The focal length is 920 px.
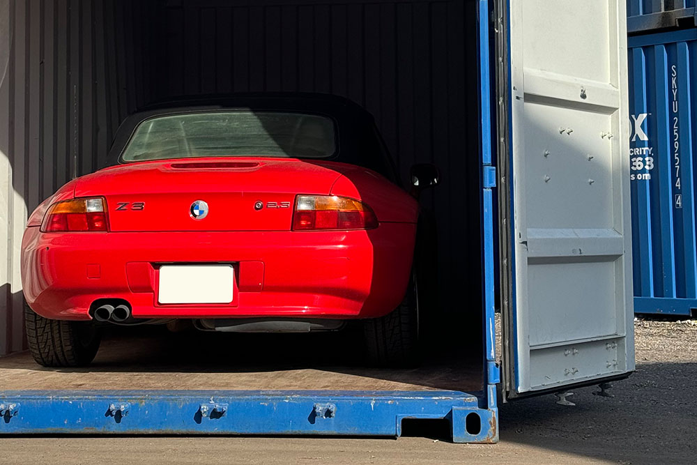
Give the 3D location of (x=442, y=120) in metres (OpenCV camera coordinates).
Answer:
(1.04, -1.24, 10.20)

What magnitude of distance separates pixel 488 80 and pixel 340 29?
6919 millimetres

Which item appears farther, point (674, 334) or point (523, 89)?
point (674, 334)

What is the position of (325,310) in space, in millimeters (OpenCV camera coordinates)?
(-99, 342, 4016)

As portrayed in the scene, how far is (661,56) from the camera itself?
9.73 meters

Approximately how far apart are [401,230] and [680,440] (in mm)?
1549

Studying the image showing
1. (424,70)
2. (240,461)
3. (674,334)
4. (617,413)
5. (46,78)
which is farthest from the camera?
(424,70)

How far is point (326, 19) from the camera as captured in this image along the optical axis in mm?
10445

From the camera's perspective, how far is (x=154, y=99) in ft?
32.7

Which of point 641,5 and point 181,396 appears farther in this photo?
point 641,5

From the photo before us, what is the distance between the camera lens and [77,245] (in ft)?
13.4

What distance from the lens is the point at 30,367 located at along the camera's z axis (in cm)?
488

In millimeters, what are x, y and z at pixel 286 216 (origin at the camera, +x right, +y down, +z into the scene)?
(-274, -70, 4027)

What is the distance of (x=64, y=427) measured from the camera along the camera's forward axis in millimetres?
3752

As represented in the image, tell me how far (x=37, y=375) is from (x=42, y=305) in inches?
18.4

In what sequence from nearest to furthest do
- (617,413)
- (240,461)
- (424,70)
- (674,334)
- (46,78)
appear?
1. (240,461)
2. (617,413)
3. (46,78)
4. (674,334)
5. (424,70)

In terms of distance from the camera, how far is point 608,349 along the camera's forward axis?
4.29 meters

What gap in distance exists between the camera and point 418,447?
3.72 meters

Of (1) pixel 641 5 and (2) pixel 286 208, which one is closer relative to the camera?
(2) pixel 286 208

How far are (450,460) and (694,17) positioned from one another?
7.43 meters

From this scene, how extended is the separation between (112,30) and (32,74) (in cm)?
201

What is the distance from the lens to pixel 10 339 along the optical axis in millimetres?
6004

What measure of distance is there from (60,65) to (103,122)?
0.98m
